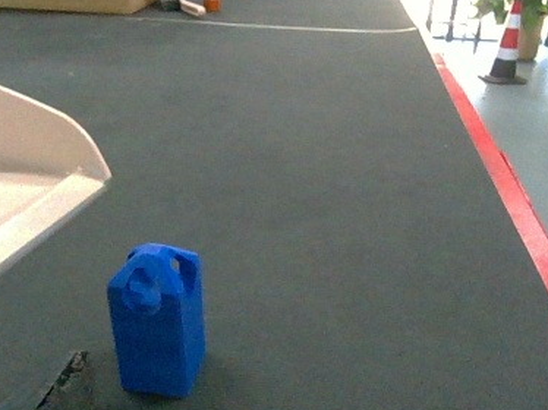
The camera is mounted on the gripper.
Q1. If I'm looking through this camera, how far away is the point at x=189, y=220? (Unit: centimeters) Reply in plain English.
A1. The distance from the camera to the point at x=189, y=220 is 57.6 cm.

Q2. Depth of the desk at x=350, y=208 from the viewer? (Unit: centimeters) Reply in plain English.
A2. The camera sees the desk at x=350, y=208 at a depth of 60.8 cm.

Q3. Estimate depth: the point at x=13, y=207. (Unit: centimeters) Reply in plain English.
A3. Along the camera's viewing axis, the point at x=13, y=207 is 31.1 cm out.

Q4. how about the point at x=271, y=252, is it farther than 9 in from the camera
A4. yes

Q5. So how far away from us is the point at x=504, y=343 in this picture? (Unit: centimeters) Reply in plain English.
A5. The camera sees the point at x=504, y=343 at a depth of 42.4 cm.

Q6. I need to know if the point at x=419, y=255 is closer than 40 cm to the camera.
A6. no

